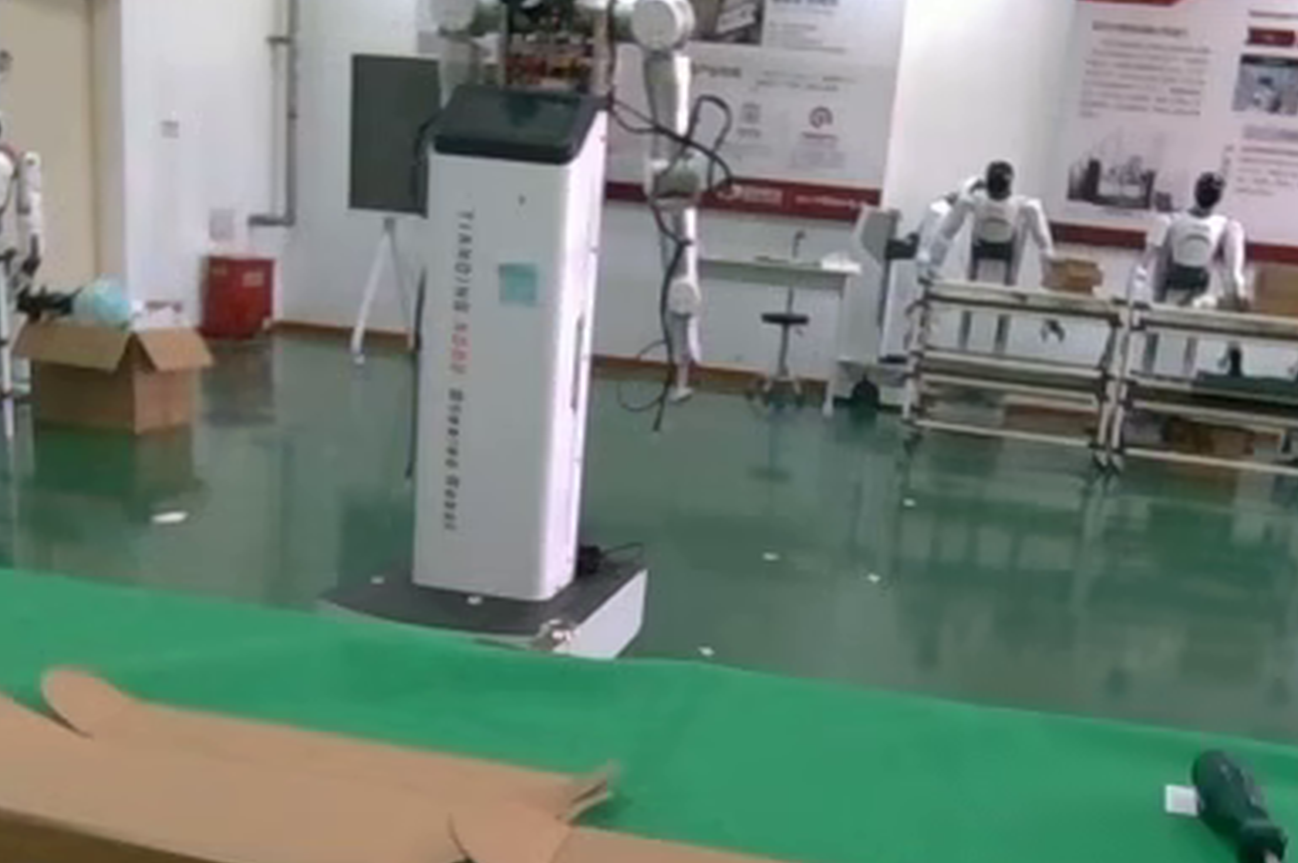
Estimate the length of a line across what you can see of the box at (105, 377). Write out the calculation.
Actual size ≈ 61.5 cm
Opposite edges: (33, 374), (198, 383)
Size in the image = √((198 − 33)² + (383 − 374)²) = 165 px
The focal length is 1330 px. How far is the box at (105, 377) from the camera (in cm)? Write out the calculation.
Distance = focal length × actual size / size in the image = 1330 × 61.5 / 165 = 495.7 cm
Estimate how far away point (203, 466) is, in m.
4.608
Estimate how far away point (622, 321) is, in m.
6.215
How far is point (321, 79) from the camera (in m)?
6.658
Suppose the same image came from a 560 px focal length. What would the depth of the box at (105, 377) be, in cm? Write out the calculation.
Distance = focal length × actual size / size in the image = 560 × 61.5 / 165 = 208.7 cm
